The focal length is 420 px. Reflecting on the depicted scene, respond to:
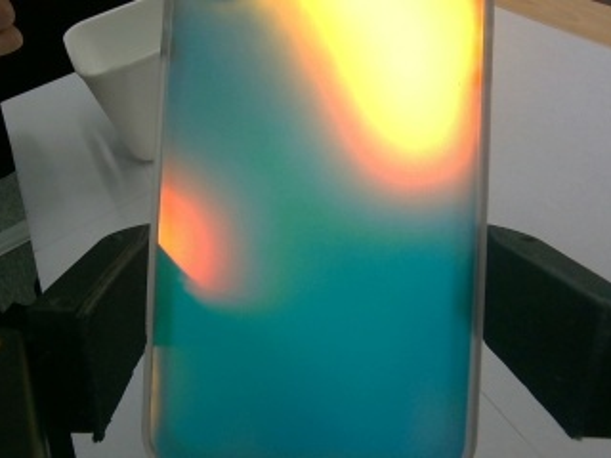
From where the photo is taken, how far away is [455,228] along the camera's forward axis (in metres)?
0.082

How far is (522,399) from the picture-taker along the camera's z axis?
214mm

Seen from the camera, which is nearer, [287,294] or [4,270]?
[287,294]

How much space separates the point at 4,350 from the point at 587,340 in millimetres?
87

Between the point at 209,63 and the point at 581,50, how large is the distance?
1.389ft

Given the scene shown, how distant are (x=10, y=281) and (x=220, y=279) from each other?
63.56 inches

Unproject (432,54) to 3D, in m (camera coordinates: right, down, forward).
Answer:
(0.024, -0.034, 0.082)

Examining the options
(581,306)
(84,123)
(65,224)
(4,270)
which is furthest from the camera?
(4,270)

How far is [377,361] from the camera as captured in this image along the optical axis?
79mm

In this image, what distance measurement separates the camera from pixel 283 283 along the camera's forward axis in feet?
0.254

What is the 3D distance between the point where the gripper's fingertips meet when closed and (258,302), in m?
0.038

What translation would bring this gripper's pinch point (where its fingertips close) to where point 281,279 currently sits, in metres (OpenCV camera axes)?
(-0.005, 0.003, -0.035)

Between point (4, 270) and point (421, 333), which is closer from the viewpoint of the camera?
point (421, 333)

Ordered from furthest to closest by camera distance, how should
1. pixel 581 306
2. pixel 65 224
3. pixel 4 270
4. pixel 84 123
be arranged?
pixel 4 270 > pixel 84 123 > pixel 65 224 > pixel 581 306

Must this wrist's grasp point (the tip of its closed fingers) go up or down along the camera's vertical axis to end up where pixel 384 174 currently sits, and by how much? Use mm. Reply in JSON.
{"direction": "up", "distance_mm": 17}

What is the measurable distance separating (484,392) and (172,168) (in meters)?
0.205

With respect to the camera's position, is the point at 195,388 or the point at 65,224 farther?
the point at 65,224

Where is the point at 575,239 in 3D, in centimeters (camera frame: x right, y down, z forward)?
(16.6, 0.7, 26.8)

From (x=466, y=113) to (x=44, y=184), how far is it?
0.389 m

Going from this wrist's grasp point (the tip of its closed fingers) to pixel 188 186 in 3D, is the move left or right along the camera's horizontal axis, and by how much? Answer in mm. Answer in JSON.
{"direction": "left", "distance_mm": 22}

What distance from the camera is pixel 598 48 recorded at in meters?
0.383

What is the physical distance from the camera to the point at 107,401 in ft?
0.211

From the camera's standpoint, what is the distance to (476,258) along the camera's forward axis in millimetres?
83

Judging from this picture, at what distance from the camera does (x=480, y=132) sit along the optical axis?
0.277 feet

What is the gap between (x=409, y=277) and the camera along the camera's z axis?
0.080 metres

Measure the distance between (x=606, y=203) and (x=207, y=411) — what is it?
299 millimetres

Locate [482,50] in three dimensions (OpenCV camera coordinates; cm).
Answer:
(3.4, -3.5, 8.3)
